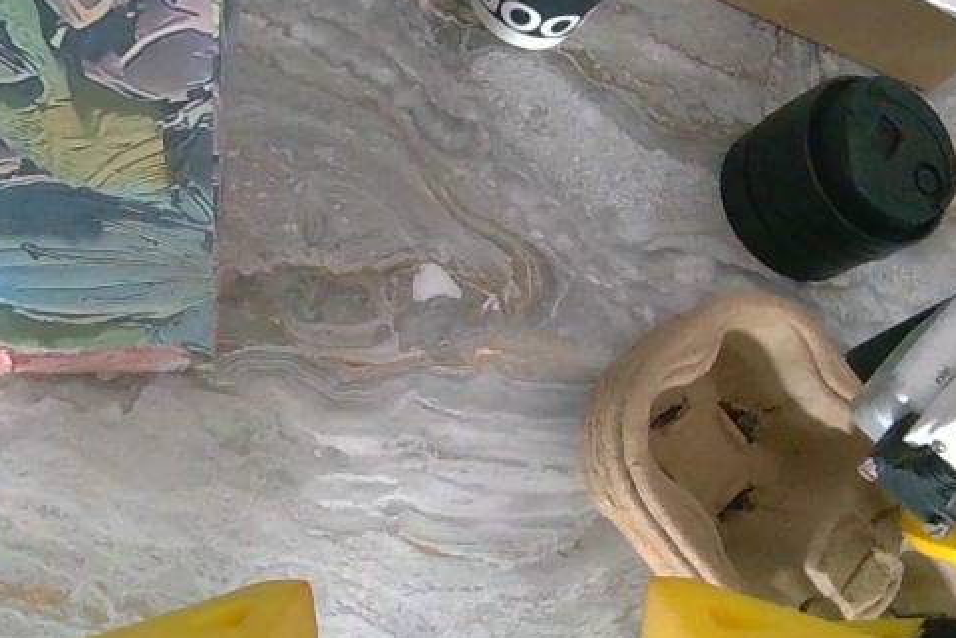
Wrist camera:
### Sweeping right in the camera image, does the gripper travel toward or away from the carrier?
Toward.

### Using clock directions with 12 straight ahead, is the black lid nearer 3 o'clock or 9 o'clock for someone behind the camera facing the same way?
3 o'clock.

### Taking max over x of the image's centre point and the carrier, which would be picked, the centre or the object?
The object.

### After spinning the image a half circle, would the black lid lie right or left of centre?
Left.

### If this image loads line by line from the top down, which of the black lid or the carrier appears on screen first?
The black lid.

